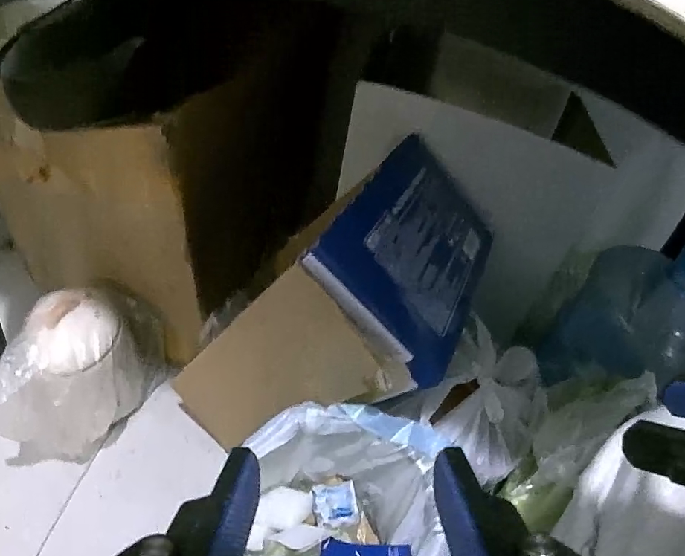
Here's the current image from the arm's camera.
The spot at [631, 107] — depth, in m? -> 0.183 meters
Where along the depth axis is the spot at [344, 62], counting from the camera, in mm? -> 717 millimeters
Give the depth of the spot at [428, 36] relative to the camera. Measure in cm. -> 78.5 centimeters
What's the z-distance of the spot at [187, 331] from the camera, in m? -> 0.696 meters
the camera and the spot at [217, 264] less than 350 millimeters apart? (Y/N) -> N
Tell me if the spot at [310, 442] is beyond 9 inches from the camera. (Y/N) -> Y
